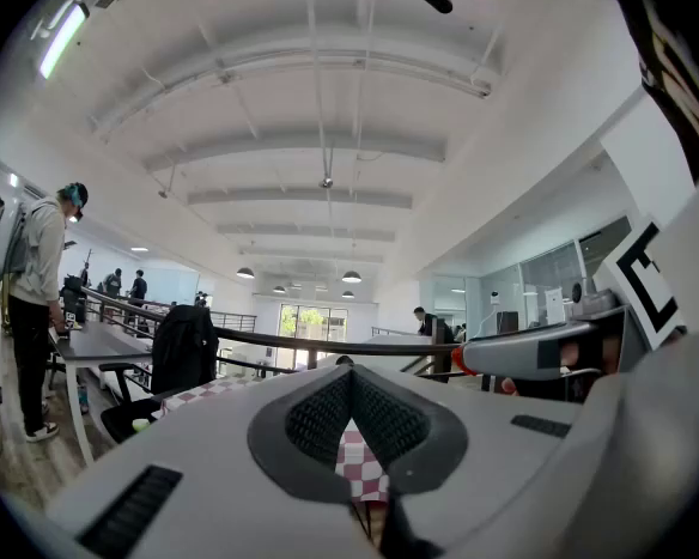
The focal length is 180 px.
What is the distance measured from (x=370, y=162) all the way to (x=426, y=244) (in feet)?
5.636

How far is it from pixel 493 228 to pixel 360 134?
6.940ft

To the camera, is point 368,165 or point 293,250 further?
point 293,250

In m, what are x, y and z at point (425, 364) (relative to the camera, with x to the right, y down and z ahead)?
(1.134, 1.276, 2.427)

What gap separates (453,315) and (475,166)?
332.5 centimetres

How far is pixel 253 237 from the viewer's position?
5129 millimetres

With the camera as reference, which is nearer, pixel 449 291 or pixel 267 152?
pixel 267 152

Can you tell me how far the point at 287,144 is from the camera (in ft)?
7.212

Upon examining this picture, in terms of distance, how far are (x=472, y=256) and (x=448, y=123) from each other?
2.308 meters

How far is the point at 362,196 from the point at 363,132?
1.457 metres

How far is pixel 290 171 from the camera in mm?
3001

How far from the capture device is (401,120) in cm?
187.1

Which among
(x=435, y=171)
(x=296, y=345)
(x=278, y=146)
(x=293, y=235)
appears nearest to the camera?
(x=296, y=345)

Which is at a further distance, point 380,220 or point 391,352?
point 380,220

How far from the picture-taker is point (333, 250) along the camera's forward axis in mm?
5832

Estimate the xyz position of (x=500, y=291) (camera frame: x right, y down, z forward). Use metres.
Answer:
(3.370, 0.265, 3.305)

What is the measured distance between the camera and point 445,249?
2371mm

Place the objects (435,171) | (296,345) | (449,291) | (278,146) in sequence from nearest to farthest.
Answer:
(296,345) < (278,146) < (435,171) < (449,291)

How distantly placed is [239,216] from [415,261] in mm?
4582

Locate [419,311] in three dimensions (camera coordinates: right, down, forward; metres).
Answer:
(1.254, 0.581, 3.074)

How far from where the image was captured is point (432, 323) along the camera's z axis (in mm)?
2596

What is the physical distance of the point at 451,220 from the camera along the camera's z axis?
86.84 inches

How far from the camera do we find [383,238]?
4.847 m
